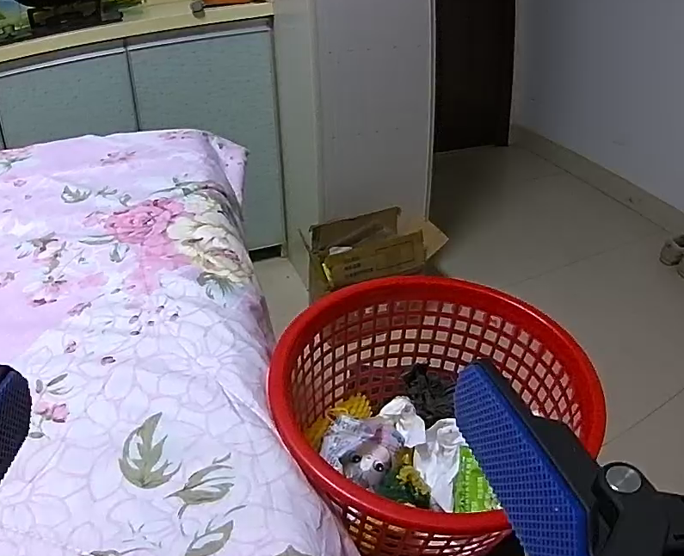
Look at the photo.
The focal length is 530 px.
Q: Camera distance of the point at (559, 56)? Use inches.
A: ~82.0in
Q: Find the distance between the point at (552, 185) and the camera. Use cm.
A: ~211.8cm
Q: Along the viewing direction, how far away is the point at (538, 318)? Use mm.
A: ~357mm
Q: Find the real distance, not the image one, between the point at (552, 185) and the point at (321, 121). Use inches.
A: ~52.9in
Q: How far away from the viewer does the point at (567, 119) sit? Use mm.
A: ~2179mm
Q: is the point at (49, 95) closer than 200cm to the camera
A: Yes
